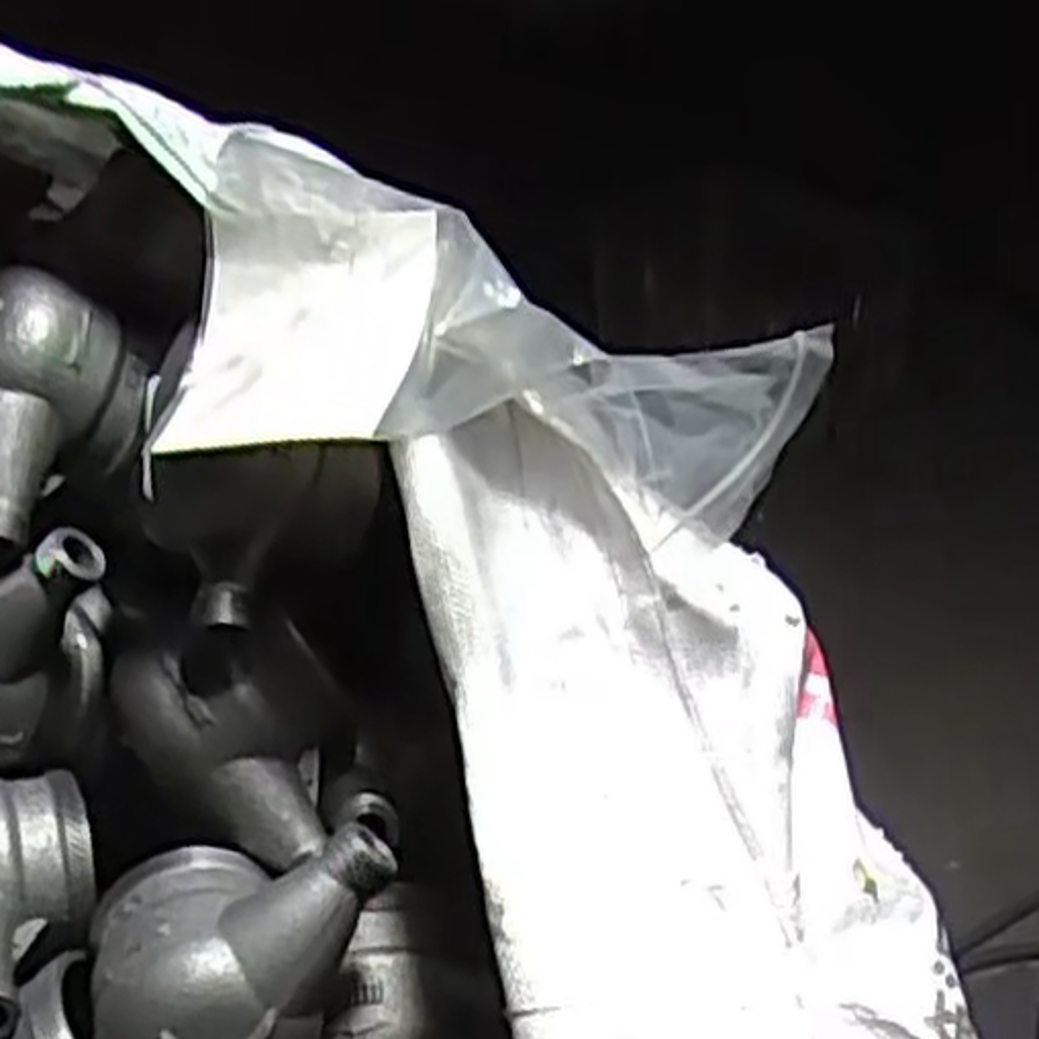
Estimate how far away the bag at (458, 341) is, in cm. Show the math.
Edge pixels: (207, 285), (803, 419)
Actual span ≈ 22.0 cm
Span in pixels = √((803 − 207)² + (419 − 285)²) = 611 px
Focal length ≈ 1460 px
Distance from the camera = focal length × actual span ÷ span in pixels = 1460 × 22.0 ÷ 611 = 52.6 cm
